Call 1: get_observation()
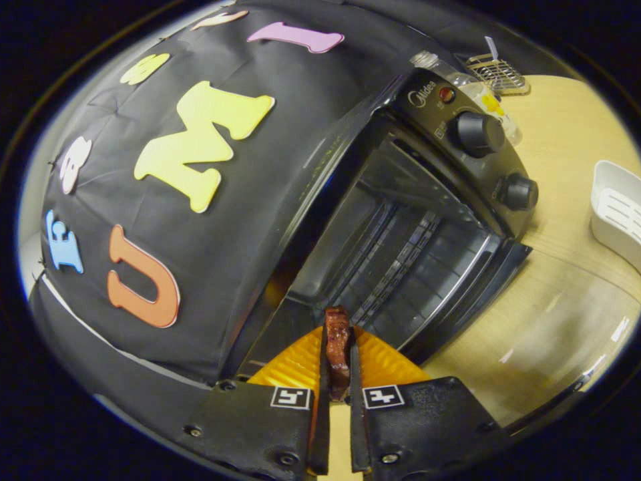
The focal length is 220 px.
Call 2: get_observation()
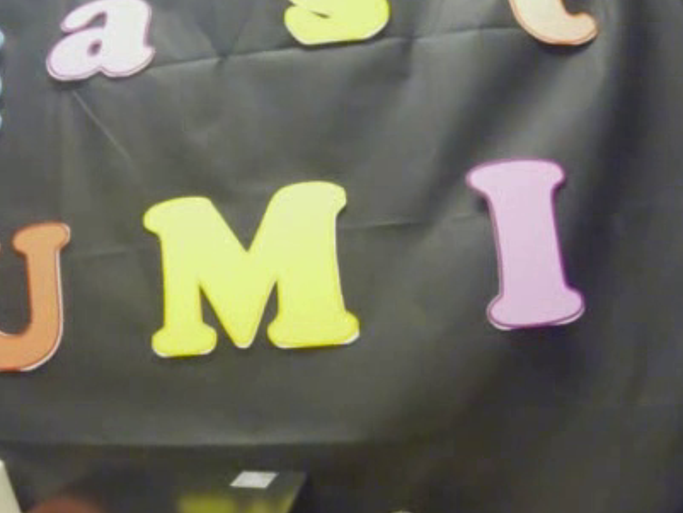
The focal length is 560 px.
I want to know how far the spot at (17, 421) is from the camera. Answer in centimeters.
Approximately 88.7 cm
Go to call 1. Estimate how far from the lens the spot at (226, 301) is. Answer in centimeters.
Approximately 51.7 cm
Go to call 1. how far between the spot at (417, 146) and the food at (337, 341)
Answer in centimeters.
Approximately 13.3 cm
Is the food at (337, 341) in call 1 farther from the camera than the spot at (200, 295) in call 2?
No
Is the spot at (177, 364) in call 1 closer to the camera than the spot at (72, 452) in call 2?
Yes
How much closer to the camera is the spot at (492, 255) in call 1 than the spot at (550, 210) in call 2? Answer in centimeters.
72.3 cm
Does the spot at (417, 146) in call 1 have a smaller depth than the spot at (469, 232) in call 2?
Yes
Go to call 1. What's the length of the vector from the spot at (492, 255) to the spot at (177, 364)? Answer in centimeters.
Approximately 99.5 cm
